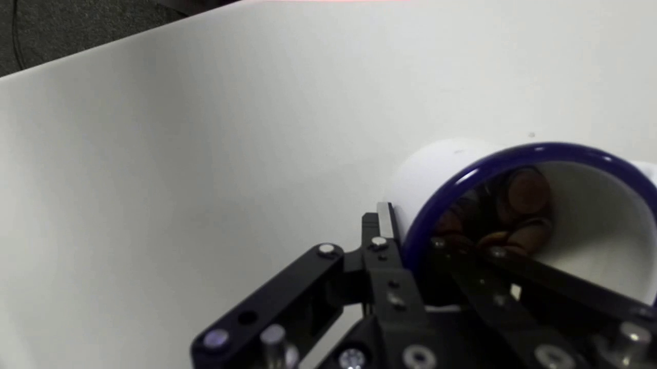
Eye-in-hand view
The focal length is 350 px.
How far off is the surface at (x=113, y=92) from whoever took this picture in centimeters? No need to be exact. It's about 23 cm away.
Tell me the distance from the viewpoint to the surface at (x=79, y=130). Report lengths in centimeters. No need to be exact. The surface at (x=79, y=130) sits about 24 cm away.
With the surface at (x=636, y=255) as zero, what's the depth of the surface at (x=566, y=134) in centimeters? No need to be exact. It's 5 cm farther away.
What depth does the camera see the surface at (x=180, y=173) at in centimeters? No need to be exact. Around 24 cm.
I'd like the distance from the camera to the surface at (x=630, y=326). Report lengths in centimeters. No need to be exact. Around 9 cm.
